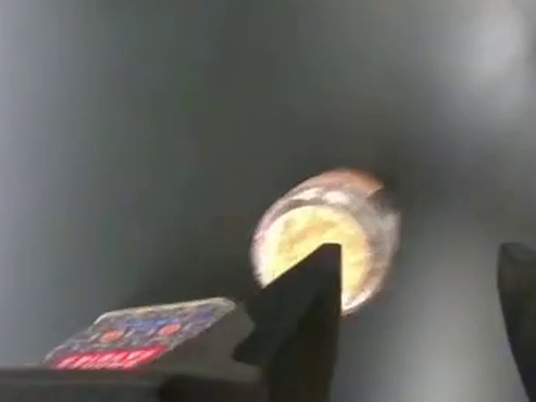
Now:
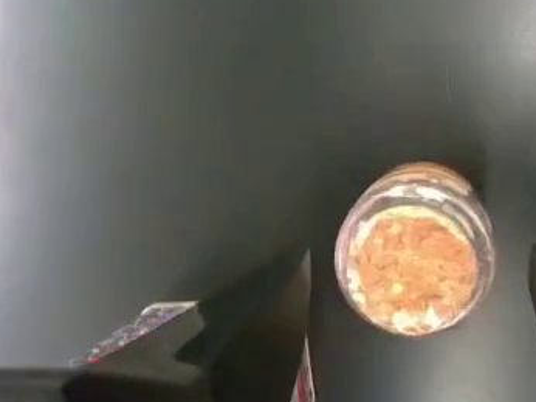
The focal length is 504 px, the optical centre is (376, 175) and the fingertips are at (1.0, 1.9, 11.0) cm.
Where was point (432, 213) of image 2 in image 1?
[333, 212]
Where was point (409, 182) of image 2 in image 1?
[319, 186]
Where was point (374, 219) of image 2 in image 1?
[284, 218]
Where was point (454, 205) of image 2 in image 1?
[357, 206]
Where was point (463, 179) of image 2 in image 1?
[377, 184]
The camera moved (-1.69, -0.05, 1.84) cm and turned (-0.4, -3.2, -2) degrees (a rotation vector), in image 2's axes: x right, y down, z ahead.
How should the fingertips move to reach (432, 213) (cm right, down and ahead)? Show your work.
Same point in image 1: (333, 212)
Lens distortion: small
Corrected for the turn = (333, 212) rotated by (0.4, 3.2, 2) degrees = (360, 207)
Parallax in x = 360 - 432 = -72 px
Pixels from centre = 360 - 376 = -16 px
Depth = (focal length · move right - pixels from centre · move ahead) / parallax = (504 · (-1.69) - (-16) · 1.84) / (-72) = (-851.76 - (-29.44)) / (-72) = -822.32 / (-72) = 11.4 cm
Right of the camera = (x - centre x) · depth / focal length = (432 - 376) · 11.4 / 504 = 1.3 cm
Down from the camera = (y - centre y) · depth / focal length = (213 - 175) · 11.4 / 504 = 0.9 cm
Offset = (right, down, depth) - fingertips = (1.3, 0.9, 11.4) - (1.0, 1.9, 11.0) = (0.3, -1.0, 0.4) cm
If I closed now, would that point be between the fingertips? maybe
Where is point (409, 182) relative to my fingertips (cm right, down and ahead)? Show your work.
Same point in image 1: (319, 186)
Lens distortion: small
Corrected for the turn = (319, 186) rotated by (0.4, 3.2, 2) degrees = (347, 181)
Parallax in x = 347 - 409 = -62 px
Pixels from centre = 347 - 376 = -29 px
Depth = (focal length · move right - pixels from centre · move ahead) / parallax = (504 · (-1.69) - (-29) · 1.84) / (-62) = (-851.76 - (-53.36)) / (-62) = -798.4 / (-62) = 12.9 cm
Right of the camera = (x - centre x) · depth / focal length = (409 - 376) · 12.9 / 504 = 0.8 cm
Down from the camera = (y - centre y) · depth / focal length = (182 - 175) · 12.9 / 504 = 0.2 cm
Offset = (right, down, depth) - fingertips = (0.8, 0.2, 12.9) - (1.0, 1.9, 11.0) = (-0.2, -1.7, 1.9) cm
If I closed now, would that point be between the fingertips? no
